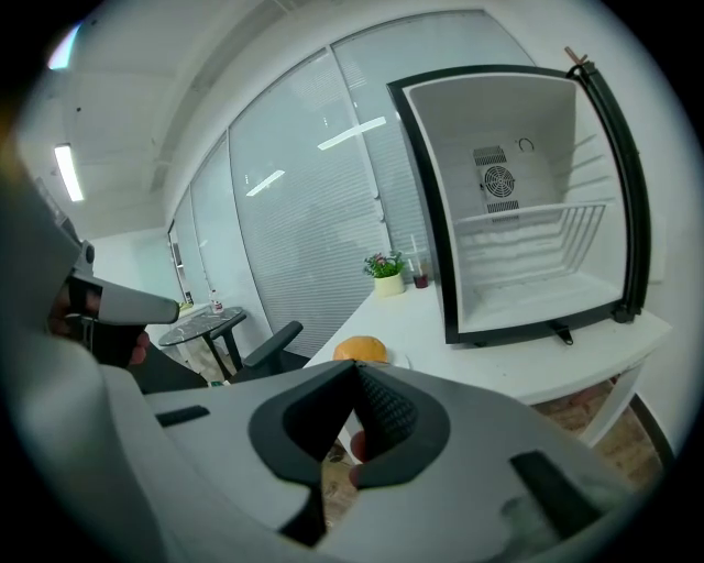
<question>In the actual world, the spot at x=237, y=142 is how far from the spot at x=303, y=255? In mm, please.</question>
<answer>A straight line from the spot at x=237, y=142 to the spot at x=303, y=255 would be 1223 mm long.</answer>
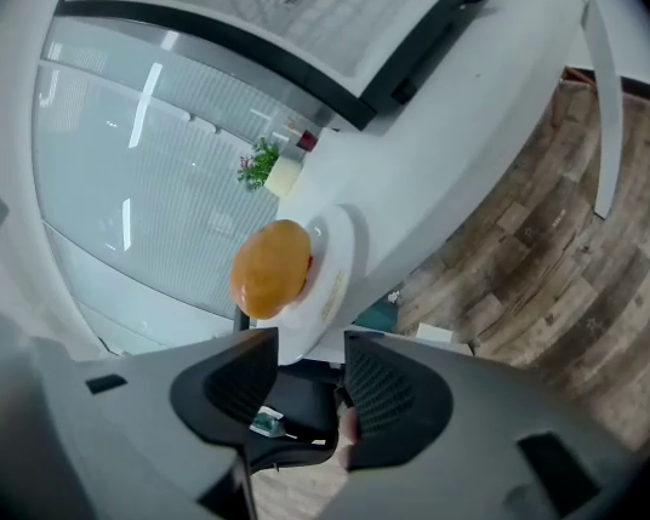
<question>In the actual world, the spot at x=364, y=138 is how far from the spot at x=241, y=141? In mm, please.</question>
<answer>A straight line from the spot at x=364, y=138 to the spot at x=241, y=141 would be 524 mm long.</answer>
